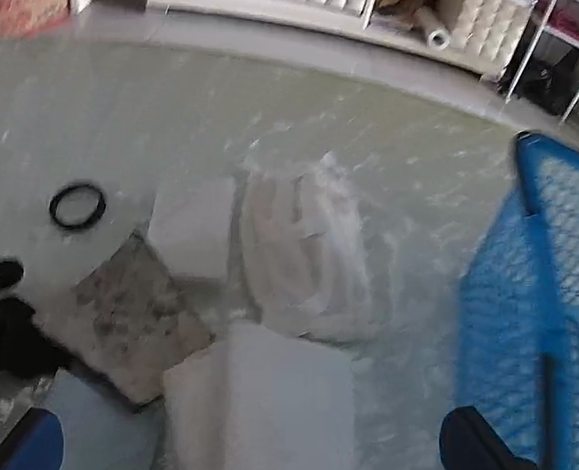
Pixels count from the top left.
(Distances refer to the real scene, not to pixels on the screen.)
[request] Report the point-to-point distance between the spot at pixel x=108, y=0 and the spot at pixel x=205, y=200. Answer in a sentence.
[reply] The spot at pixel x=205, y=200 lies at a distance from the spot at pixel x=108, y=0 of about 1.541 meters.
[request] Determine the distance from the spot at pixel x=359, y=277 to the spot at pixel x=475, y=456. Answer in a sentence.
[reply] The distance of the spot at pixel x=359, y=277 from the spot at pixel x=475, y=456 is about 0.179 meters.
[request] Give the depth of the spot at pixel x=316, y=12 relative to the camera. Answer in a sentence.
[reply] The camera is separated from the spot at pixel x=316, y=12 by 1.421 meters.
